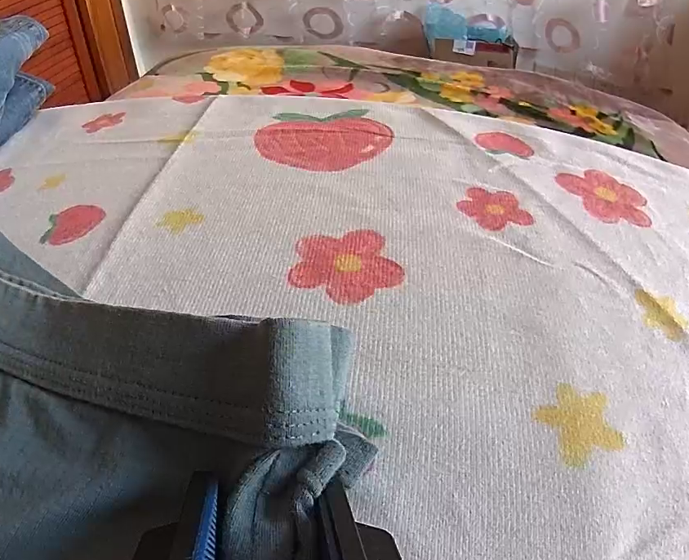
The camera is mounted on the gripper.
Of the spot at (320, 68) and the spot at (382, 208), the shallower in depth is the spot at (382, 208).
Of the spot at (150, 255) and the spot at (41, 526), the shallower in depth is the spot at (41, 526).
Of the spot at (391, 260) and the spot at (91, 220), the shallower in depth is the spot at (391, 260).
